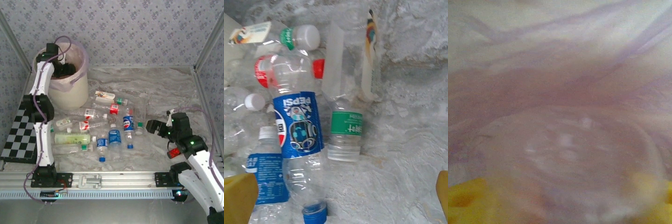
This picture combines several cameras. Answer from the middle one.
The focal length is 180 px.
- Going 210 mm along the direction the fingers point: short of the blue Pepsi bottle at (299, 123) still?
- No
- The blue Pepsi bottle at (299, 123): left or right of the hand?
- Left
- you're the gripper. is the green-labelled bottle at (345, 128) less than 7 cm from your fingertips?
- No
